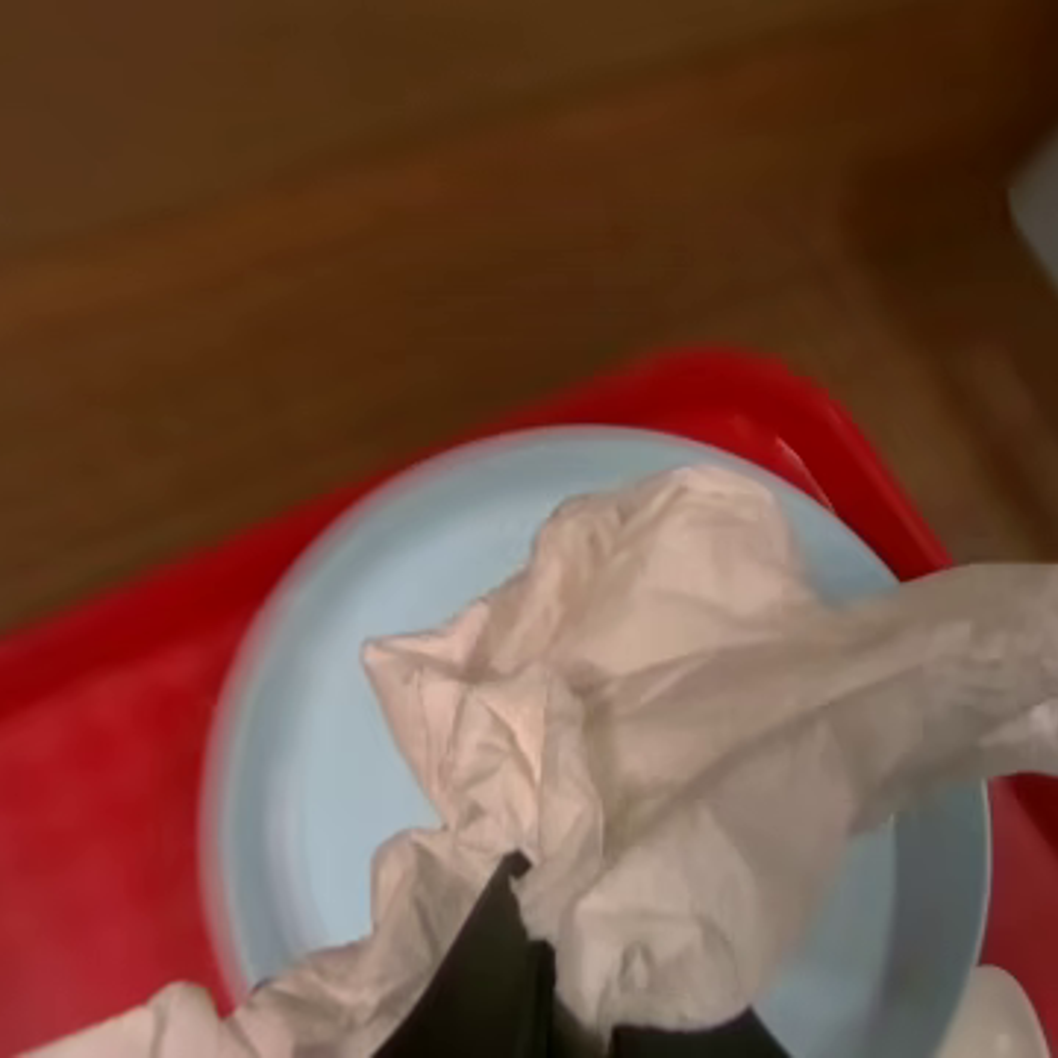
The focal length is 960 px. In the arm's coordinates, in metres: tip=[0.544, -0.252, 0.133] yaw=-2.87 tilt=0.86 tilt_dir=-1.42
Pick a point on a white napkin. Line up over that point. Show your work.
White napkin: pixel (668, 721)
Spot straight below the gripper: (500, 904)
Error right in the image ≈ 0.007 m
Error up in the image ≈ 0.015 m
Image right, in the arm's axes = (cos(yaw), sin(yaw)) = (cos(-2.87), sin(-2.87)) = (-0.963, -0.268)
Image up, in the arm's axes = (-sin(yaw), cos(yaw)) = (0.268, -0.963)
Move = error right * image right + error up * image up = 0.007 * (-0.963, -0.268) + 0.015 * (0.268, -0.963) = (-0.003, -0.016) m
Goal = tip + move = (0.544, -0.252) + (-0.003, -0.016) = (0.541, -0.268) m
Length of the move = sqrt((-0.003)^2 + (-0.016)^2) = 0.016 m
Lined up already (within 0.02 m)? 0.016 < 0.02, so yes
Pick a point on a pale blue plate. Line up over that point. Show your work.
Pale blue plate: pixel (315, 794)
Spot straight below the gripper: (500, 904)
Error right in the image ≈ -0.043 m
Error up in the image ≈ 0.022 m
Image right, in the arm's axes = (cos(yaw), sin(yaw)) = (cos(-2.87), sin(-2.87)) = (-0.963, -0.268)
Image up, in the arm's axes = (-sin(yaw), cos(yaw)) = (0.268, -0.963)
Move = error right * image right + error up * image up = -0.043 * (-0.963, -0.268) + 0.022 * (0.268, -0.963) = (0.047, -0.010) m
Goal = tip + move = (0.544, -0.252) + (0.047, -0.010) = (0.591, -0.262) m
Length of the move = sqrt(0.047^2 + (-0.010)^2) = 0.048 m
Lined up already (within 0.02 m)? 0.048 >= 0.02, so no
